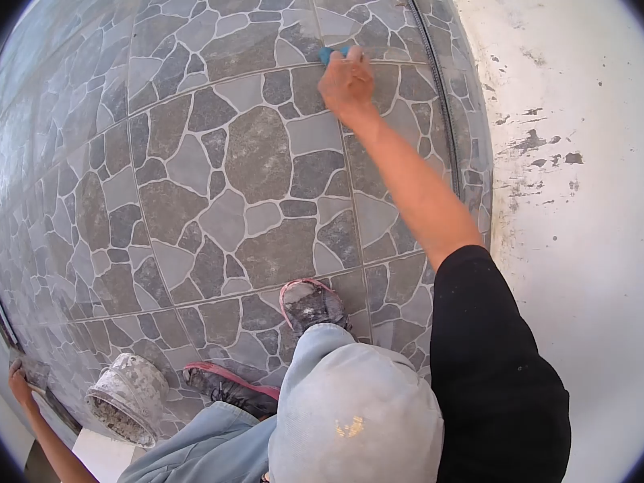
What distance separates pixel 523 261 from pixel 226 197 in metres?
0.636

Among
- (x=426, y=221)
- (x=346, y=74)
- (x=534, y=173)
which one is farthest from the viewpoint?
(x=534, y=173)

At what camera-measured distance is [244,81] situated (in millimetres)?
363

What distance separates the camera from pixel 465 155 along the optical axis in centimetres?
46.6

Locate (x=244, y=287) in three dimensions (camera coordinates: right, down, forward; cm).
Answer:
(-14.9, 8.9, 46.1)

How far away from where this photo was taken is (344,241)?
1.533 feet

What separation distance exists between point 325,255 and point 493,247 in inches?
17.04

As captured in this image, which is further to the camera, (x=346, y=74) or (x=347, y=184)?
(x=347, y=184)

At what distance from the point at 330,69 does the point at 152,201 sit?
0.390m

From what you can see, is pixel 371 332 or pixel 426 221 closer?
pixel 426 221

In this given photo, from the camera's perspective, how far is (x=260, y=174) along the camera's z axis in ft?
1.350

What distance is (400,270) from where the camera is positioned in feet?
1.657

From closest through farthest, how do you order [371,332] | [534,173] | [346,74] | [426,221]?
[426,221]
[346,74]
[534,173]
[371,332]

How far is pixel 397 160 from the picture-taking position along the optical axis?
0.969ft

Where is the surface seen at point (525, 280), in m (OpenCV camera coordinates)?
(0.468, 0.090, 0.425)

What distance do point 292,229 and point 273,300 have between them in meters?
0.145

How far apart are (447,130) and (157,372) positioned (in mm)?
889

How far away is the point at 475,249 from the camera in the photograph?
0.779 feet

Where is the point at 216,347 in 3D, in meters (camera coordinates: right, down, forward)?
(-0.235, 0.237, 0.483)

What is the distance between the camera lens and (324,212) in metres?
0.447

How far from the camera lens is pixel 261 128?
391 mm

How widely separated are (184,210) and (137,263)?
0.537ft

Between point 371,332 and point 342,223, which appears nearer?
point 342,223
